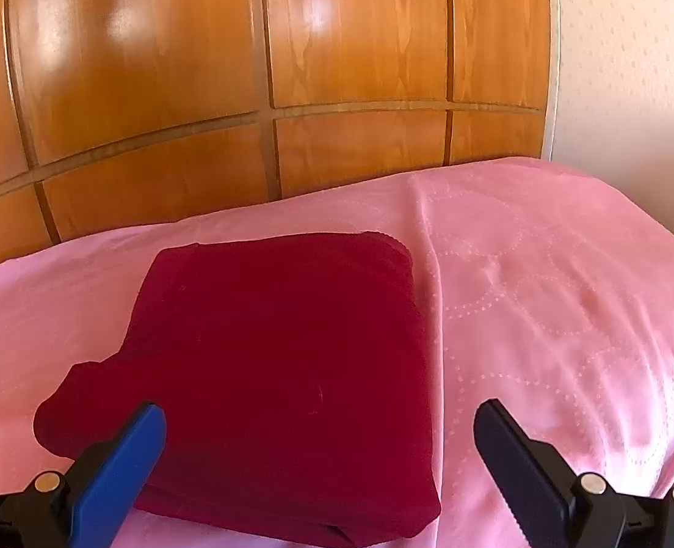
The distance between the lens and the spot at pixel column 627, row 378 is 22.0 cm.
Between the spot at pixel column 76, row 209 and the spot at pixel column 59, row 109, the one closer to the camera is the spot at pixel column 59, row 109.
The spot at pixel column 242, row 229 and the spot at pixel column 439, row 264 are 24.6 cm apart.
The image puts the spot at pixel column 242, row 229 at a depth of 46.4 cm.
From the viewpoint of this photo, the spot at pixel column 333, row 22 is 49.9 cm away.
